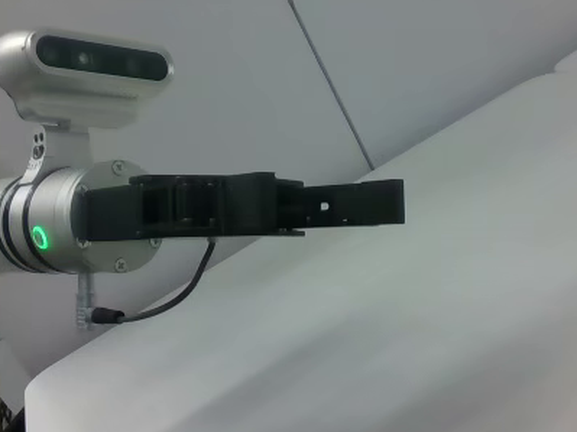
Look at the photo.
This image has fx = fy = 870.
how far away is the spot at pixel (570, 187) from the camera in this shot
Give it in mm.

Looks like 618 mm.

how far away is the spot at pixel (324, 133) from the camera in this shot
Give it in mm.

Looks like 909 mm.

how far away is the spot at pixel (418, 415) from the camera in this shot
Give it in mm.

Looks like 452 mm.

